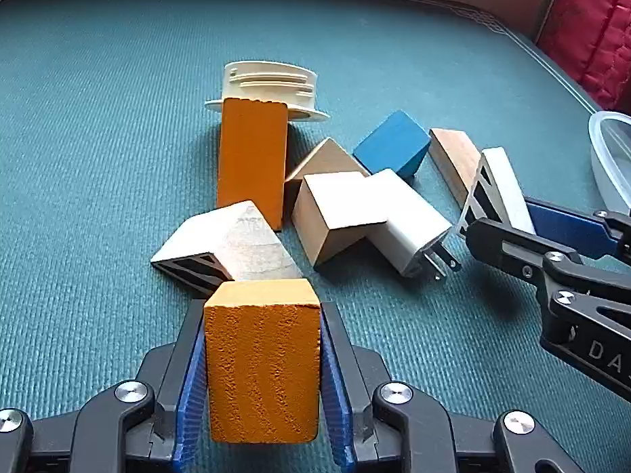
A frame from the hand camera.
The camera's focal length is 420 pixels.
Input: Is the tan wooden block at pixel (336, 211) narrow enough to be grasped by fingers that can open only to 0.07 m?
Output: Yes.
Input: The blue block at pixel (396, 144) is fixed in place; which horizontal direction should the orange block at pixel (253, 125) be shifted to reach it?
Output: right
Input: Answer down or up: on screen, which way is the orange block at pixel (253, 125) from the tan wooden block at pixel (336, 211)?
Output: up
